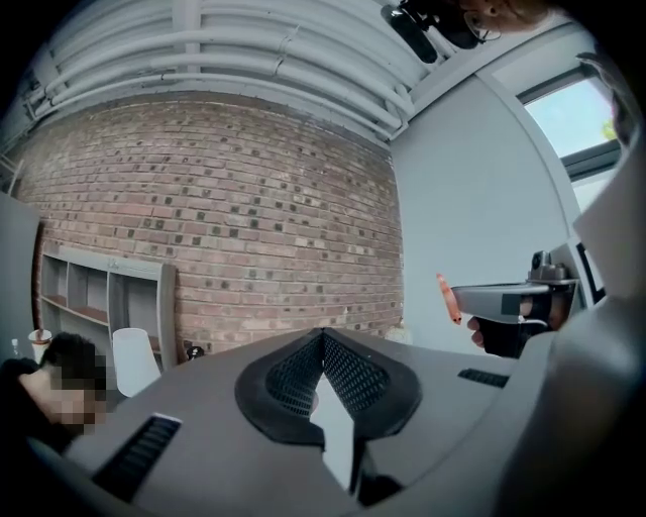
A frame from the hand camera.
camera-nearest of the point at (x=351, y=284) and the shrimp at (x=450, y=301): shrimp at (x=450, y=301)
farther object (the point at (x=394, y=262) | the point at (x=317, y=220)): point at (x=394, y=262)
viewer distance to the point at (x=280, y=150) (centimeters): 76.5
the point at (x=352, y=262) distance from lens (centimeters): 88.4
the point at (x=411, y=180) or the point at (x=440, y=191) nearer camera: point at (x=440, y=191)
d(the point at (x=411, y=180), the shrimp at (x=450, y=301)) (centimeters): 131.9
